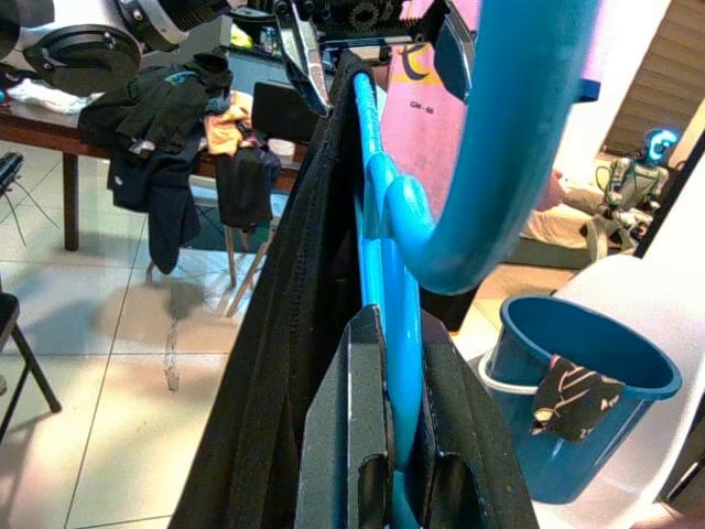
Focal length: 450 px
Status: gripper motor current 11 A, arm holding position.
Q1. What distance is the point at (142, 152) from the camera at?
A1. 109.8cm.

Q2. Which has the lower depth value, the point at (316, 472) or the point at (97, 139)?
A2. The point at (316, 472).

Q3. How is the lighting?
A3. Bright, with reflections on the floor

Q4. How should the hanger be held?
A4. Firmly, keeping the fabric from slipping off

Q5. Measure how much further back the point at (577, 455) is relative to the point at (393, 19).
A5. 36.7cm.

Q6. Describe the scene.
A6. A robot gripper holds a bright blue hanger with black fabric on it in a room with a tiled floor. Dark clothes and an orange item are piled on a wooden table in the background, and a blue bucket with a patterned dark cloth over its rim is on the right. A humanoid robot with a glowing blue head is visible farther back.

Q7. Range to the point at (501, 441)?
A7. 6.7cm.

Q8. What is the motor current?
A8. The gripper motor current is 11 A.

